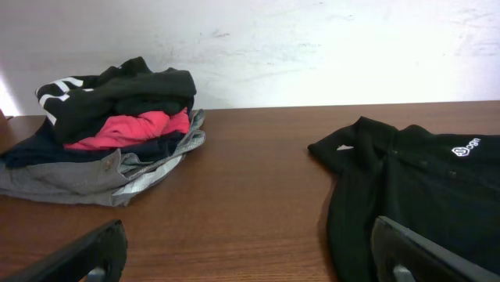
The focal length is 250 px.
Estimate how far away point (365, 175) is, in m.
0.380
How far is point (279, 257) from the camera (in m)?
0.273
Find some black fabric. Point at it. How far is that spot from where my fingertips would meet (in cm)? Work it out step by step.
Where the fingertips would meet: pixel (248, 231), depth ≈ 9.5 cm
Black fabric: pixel (130, 91), depth ≈ 37.0 cm
Forward = object depth - fingertip depth = 37.0 - 9.5 = 27.5 cm
Right of the fingertips ≈ -17.5 cm
Down from the fingertips ≈ -10.8 cm
Distance = sqrt(forward^2 + right^2 + down^2) = sqrt(27.5^2 + (-17.5)^2 + (-10.8)^2) = 34.3 cm
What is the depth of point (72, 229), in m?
0.310
